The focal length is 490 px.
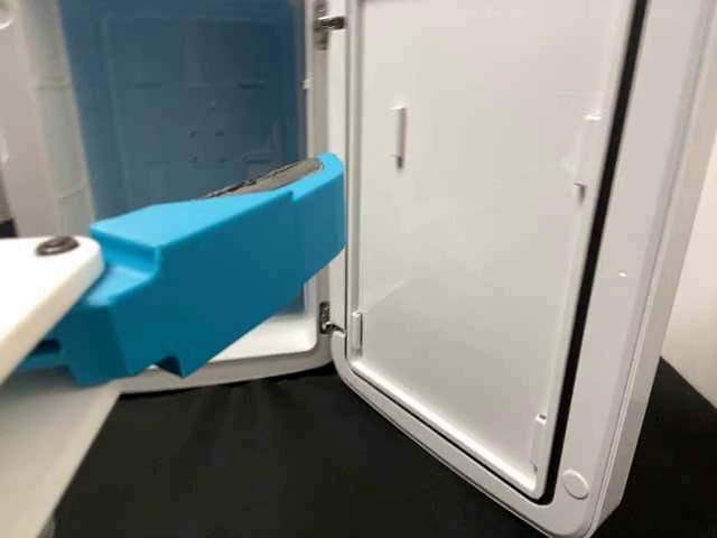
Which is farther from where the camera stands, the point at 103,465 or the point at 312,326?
the point at 312,326

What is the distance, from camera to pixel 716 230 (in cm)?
52.5

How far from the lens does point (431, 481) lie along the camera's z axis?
36.6cm

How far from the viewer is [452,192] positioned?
31.9 centimetres

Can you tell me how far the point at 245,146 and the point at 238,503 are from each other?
413mm

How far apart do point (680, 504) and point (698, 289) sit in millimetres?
264

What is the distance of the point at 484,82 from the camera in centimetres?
28.4

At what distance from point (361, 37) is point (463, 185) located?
0.14 metres

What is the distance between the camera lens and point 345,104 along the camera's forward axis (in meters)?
0.39

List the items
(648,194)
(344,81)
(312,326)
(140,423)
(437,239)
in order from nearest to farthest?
(648,194)
(437,239)
(344,81)
(140,423)
(312,326)

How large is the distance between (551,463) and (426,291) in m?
0.14

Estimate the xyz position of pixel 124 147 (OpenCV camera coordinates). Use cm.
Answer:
(-26.8, -14.3, 57.6)

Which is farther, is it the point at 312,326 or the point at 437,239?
the point at 312,326

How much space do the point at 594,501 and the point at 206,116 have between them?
54.0 cm

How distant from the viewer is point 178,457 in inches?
15.53

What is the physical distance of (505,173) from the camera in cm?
28.4

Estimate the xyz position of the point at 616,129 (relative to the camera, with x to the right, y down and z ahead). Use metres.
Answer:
(0.122, -0.065, 0.229)

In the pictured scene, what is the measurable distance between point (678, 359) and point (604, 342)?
1.115ft

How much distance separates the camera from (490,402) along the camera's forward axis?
329 mm

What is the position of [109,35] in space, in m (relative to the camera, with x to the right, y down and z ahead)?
(-0.265, -0.254, 0.533)

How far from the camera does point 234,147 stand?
60.4 cm

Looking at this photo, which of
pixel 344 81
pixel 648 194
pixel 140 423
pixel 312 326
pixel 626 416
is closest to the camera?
pixel 648 194

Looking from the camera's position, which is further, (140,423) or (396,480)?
(140,423)
